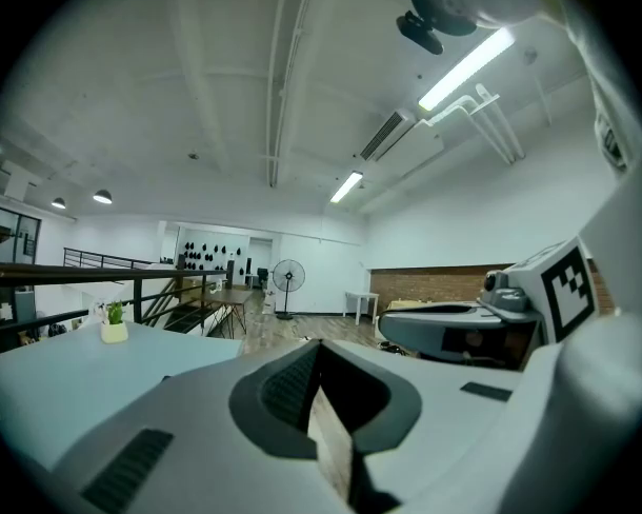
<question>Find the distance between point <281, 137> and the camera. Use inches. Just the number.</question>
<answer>90.8</answer>
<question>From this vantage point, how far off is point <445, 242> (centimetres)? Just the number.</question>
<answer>227.4</answer>
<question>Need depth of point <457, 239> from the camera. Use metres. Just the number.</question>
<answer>2.068</answer>
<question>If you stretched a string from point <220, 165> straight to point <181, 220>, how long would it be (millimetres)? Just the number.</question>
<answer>1715</answer>
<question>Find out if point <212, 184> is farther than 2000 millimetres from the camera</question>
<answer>yes</answer>
